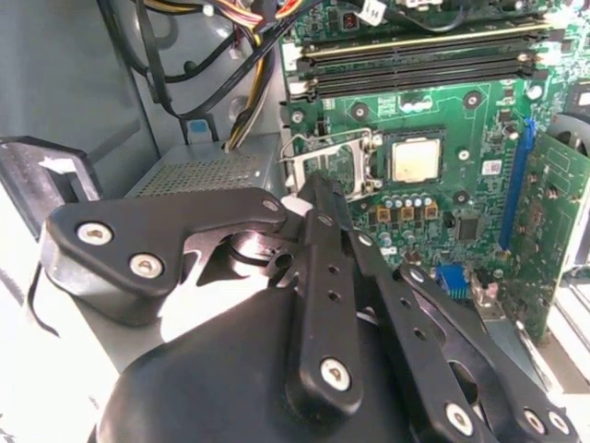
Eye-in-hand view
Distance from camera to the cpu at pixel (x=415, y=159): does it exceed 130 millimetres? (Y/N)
Y
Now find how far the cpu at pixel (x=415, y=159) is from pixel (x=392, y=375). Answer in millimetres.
210
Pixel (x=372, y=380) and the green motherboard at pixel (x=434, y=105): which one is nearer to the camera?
pixel (x=372, y=380)
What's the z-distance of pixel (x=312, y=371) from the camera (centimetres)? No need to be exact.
6
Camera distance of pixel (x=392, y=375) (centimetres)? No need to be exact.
8
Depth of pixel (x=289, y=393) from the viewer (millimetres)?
62
